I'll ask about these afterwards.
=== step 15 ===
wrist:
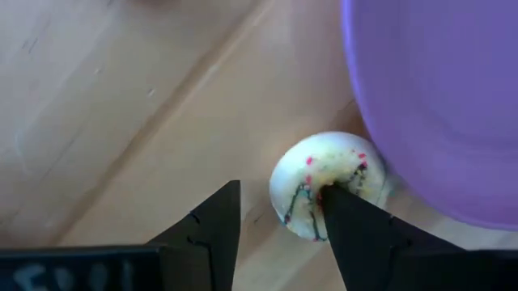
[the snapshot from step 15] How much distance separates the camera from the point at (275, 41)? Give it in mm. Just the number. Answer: 104
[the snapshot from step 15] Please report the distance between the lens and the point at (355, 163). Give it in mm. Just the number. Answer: 107
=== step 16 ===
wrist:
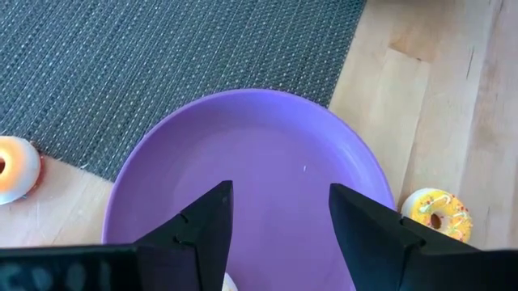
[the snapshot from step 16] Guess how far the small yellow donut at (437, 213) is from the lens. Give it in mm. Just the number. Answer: 204
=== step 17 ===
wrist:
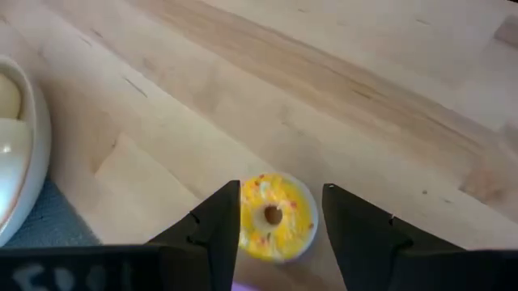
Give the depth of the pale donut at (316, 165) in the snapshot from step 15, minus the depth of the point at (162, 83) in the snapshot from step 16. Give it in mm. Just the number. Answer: -122
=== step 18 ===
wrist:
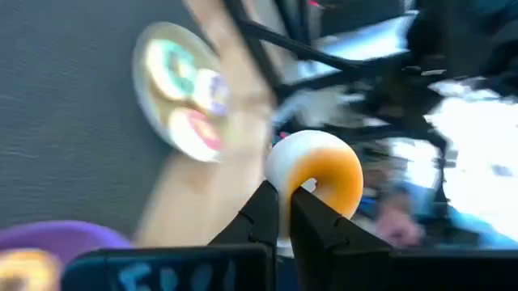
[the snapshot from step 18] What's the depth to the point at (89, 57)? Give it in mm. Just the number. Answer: 268
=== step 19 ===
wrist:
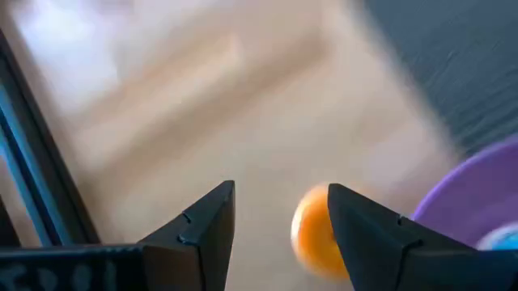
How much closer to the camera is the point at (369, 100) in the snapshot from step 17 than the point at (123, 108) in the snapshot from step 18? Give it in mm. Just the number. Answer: 133
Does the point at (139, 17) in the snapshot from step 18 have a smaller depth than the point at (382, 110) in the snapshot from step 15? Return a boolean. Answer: False
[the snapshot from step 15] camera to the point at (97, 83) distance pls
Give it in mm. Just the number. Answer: 98
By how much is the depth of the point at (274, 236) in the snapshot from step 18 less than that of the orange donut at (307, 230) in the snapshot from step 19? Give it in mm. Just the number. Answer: 108
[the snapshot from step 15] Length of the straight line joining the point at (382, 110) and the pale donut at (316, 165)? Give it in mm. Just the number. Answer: 34
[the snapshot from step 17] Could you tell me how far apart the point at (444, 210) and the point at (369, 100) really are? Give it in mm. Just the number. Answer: 73
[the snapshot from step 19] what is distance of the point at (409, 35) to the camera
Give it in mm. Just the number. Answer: 191
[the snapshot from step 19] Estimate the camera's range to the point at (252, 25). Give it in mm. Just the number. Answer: 202
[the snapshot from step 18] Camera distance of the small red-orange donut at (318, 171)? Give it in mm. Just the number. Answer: 106
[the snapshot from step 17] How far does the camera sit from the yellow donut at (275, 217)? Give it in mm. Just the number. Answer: 153
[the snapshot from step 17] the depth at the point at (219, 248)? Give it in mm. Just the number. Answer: 68
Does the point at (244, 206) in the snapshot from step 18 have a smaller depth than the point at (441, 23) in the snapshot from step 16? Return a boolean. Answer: True
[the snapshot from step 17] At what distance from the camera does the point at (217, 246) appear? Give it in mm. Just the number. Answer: 65
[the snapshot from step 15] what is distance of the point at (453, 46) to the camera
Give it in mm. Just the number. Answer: 114
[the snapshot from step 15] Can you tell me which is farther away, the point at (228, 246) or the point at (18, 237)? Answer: point at (18, 237)
